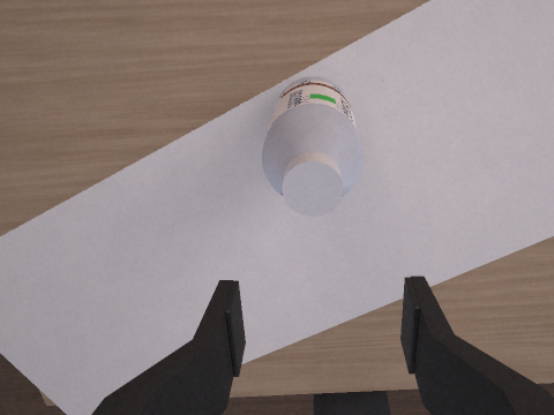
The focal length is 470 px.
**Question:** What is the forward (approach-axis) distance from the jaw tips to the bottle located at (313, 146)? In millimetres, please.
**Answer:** 115 millimetres

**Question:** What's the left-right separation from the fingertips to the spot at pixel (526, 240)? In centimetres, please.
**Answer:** right by 18.2 centimetres

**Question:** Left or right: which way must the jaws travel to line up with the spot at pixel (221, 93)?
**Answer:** left

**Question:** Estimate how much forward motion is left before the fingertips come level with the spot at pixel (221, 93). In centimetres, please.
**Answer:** 23.9 centimetres

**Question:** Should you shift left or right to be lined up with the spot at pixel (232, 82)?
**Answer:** left

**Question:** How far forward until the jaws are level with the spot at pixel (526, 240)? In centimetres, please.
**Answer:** 23.8 centimetres

